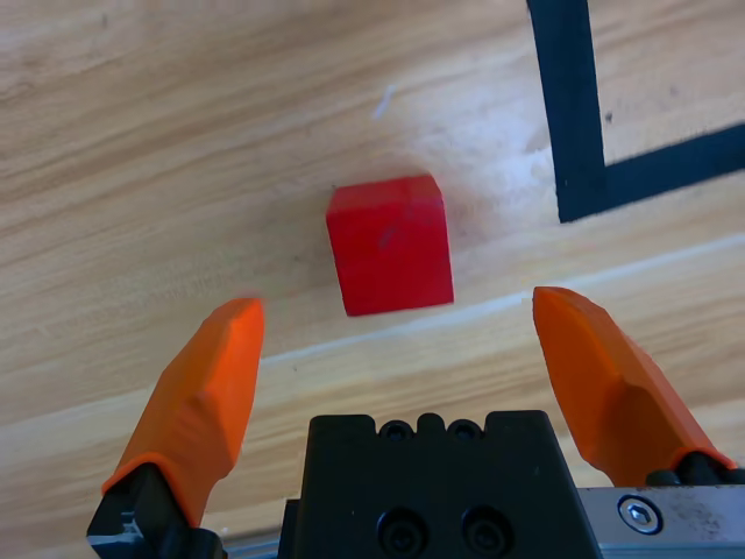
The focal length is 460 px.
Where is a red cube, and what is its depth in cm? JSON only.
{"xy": [390, 245], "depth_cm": 15.7}
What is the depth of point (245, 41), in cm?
16.8
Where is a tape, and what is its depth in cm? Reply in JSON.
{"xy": [576, 117], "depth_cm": 17.7}
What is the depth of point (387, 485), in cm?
6.9
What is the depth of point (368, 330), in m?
0.218
